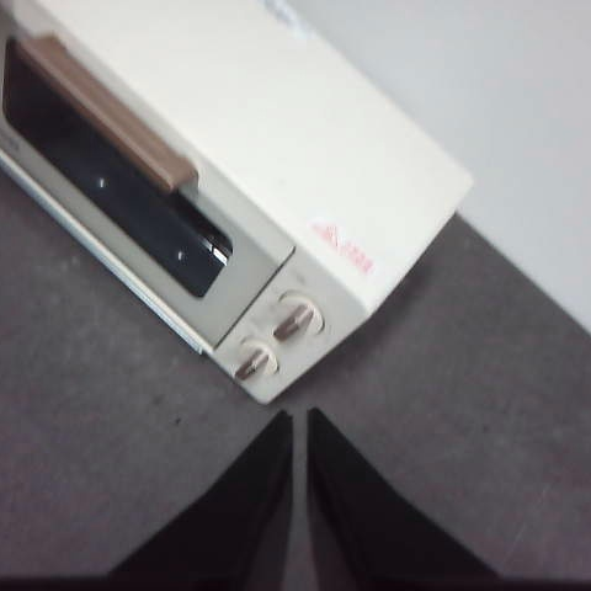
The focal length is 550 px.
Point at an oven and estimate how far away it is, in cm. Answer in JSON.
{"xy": [261, 134], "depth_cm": 37.9}
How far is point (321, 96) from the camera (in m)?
0.435
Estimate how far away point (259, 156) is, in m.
0.367
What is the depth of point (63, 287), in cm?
47.8
